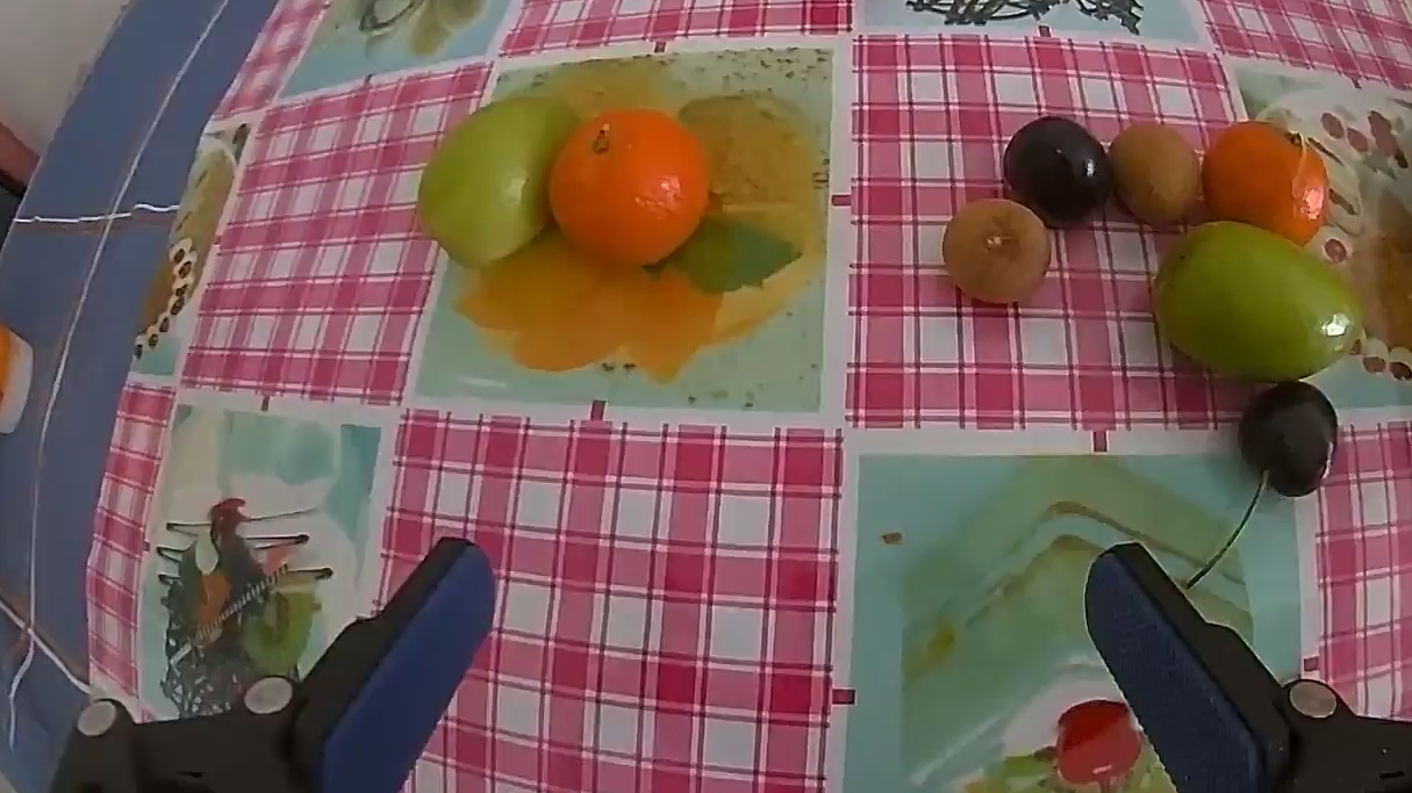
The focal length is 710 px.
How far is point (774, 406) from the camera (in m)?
0.171
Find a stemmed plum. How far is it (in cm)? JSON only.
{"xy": [1285, 437], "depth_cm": 13.6}
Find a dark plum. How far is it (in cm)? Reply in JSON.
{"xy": [1058, 170], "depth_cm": 16.2}
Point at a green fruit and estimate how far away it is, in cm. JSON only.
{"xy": [486, 192], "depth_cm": 17.0}
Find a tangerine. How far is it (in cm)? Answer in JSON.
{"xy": [631, 187], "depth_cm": 16.4}
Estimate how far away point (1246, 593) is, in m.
0.138
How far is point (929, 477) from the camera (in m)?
0.160
